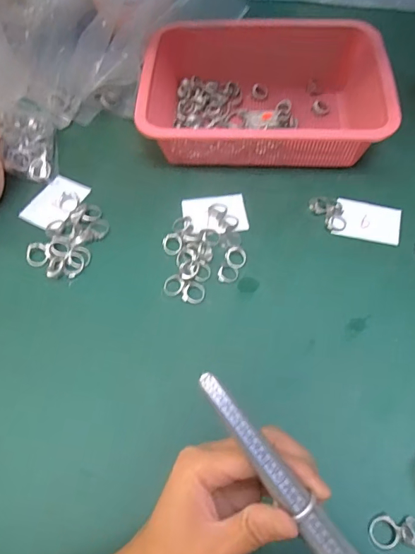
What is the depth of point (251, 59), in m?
0.53
